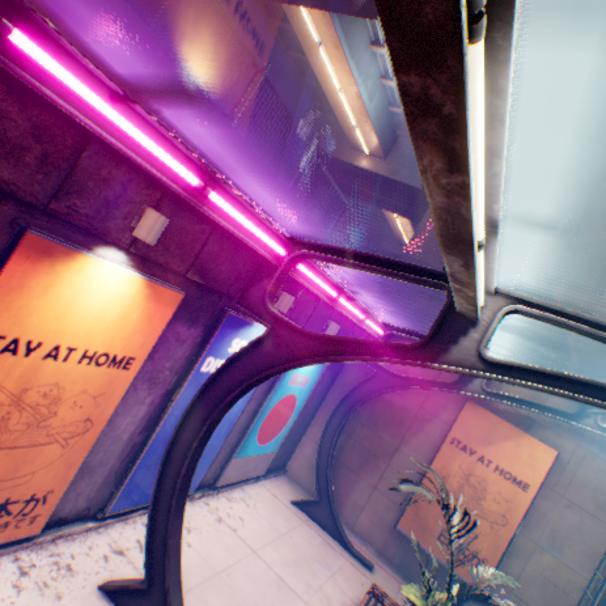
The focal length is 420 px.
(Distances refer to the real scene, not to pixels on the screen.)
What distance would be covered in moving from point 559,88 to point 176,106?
41.6 ft

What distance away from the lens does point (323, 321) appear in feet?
39.0

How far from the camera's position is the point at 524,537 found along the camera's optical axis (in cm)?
1196

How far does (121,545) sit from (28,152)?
22.6ft

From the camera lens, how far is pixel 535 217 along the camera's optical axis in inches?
544

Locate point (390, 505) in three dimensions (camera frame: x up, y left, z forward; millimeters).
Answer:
(-6461, -2821, 13517)

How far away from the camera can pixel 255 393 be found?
423 inches

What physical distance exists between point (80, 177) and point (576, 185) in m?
14.8

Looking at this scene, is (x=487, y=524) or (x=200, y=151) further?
(x=487, y=524)

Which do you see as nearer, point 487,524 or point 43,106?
point 43,106

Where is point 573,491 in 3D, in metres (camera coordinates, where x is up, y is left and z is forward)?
(-5.28, -7.64, 11.74)

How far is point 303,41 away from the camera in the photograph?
1525 cm

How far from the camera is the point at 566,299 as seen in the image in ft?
42.4

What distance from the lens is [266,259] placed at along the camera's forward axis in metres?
7.09

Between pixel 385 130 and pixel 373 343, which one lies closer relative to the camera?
pixel 373 343

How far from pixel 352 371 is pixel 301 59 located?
14521 mm

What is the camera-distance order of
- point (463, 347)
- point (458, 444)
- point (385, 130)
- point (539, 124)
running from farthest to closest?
point (385, 130), point (539, 124), point (458, 444), point (463, 347)

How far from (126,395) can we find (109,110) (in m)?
4.86

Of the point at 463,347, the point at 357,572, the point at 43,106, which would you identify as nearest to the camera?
the point at 43,106

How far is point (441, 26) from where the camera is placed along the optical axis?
1.35m

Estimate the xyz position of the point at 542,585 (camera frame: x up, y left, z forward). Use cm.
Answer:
(-773, -658, 1155)

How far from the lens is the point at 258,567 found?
9339 millimetres

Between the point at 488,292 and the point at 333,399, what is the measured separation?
10.4 metres
